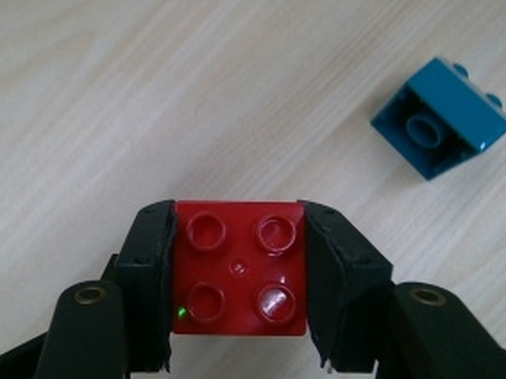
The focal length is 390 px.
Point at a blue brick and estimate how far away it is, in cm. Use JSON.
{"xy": [442, 120], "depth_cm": 12.7}
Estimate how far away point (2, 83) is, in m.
0.165
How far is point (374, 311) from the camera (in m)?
0.074
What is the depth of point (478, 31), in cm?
15.7
